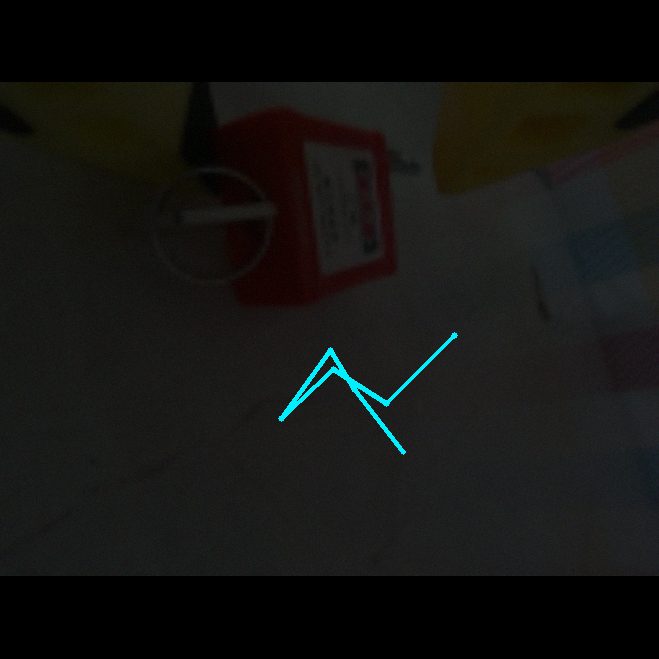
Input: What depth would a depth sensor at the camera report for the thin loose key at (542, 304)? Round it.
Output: 35 cm
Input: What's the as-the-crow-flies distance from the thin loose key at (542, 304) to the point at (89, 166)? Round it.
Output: 35 cm
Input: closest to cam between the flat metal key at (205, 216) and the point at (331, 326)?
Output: The flat metal key at (205, 216)
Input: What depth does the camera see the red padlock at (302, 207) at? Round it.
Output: 8 cm
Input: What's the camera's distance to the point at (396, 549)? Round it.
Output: 11 cm
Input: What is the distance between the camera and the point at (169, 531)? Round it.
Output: 7 cm
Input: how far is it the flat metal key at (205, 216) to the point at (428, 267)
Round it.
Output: 13 cm
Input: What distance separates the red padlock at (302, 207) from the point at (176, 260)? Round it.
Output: 3 cm
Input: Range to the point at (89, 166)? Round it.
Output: 7 cm
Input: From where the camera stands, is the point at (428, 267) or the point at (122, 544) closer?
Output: The point at (122, 544)
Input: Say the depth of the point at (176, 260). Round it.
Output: 8 cm
